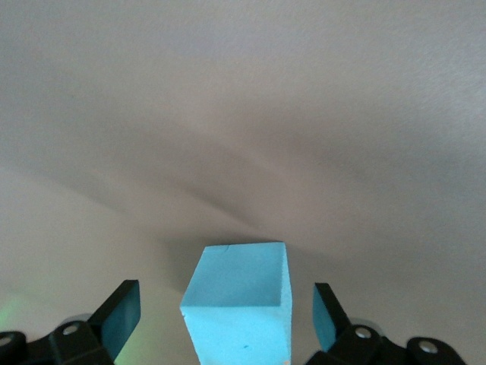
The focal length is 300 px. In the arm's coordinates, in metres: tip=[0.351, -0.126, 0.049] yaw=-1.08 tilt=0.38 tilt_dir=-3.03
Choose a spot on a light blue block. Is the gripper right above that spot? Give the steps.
Light blue block: at (239, 304)
Going straight down, the gripper lands at: (242, 236)
Error right in the picture ≈ 0.006 m
Error up in the picture ≈ -0.010 m
Picture right, in the arm's axes = (cos(yaw), sin(yaw)) = (cos(-1.08), sin(-1.08)) = (0.471, -0.882)
Picture up, in the arm's axes = (-sin(yaw), cos(yaw)) = (0.882, 0.471)
Move = error right × picture right + error up × picture up = 0.006 × (0.471, -0.882) + (-0.010) × (0.882, 0.471) = (-0.006, -0.010) m
Goal = tip + move = (0.351, -0.126) + (-0.006, -0.010) = (0.345, -0.136) m
Distance to move = √((-0.006)² + (-0.010)²) = 0.012 m
Lined up (within 0.02 m)? 0.012 < 0.02, so yes
